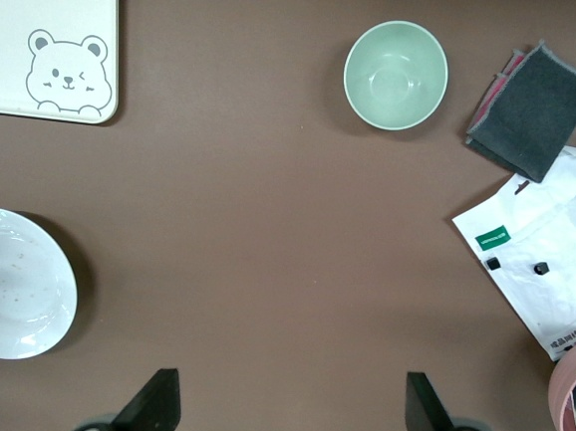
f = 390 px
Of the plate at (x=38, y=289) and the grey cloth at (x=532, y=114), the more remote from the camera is the plate.
